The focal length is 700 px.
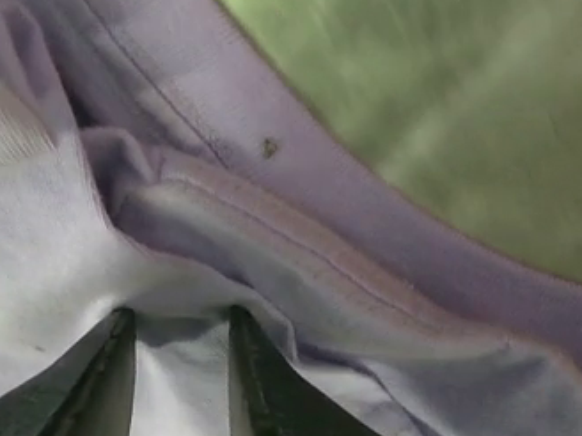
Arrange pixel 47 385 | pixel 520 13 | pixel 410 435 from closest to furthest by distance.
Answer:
pixel 47 385
pixel 520 13
pixel 410 435

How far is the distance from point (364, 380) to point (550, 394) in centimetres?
3.5

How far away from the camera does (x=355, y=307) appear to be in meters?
0.131

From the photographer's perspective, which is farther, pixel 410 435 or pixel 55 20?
pixel 410 435

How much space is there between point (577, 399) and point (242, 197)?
2.96 inches

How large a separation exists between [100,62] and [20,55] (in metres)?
0.015

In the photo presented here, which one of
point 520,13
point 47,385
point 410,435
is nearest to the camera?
point 47,385

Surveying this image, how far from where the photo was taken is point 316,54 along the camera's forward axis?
0.124 m

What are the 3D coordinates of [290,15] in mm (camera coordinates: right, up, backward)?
(0, 35, -121)

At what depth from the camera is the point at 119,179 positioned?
4.90 inches

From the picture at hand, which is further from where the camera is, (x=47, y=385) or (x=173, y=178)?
(x=173, y=178)

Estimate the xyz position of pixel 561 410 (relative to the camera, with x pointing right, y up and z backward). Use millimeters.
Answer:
(52, -37, -141)

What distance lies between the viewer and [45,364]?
14.6 centimetres

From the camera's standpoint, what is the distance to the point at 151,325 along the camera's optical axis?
140mm

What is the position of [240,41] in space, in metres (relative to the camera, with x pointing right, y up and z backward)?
(-0.009, 0.031, -0.124)

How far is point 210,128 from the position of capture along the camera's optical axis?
130mm

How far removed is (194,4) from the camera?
122 millimetres

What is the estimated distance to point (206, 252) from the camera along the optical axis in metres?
0.130

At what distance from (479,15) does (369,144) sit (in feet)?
0.092

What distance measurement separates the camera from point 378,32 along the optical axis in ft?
0.398

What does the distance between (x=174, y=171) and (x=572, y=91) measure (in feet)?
0.225

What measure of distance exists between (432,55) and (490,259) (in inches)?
1.62

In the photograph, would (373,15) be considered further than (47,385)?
Yes
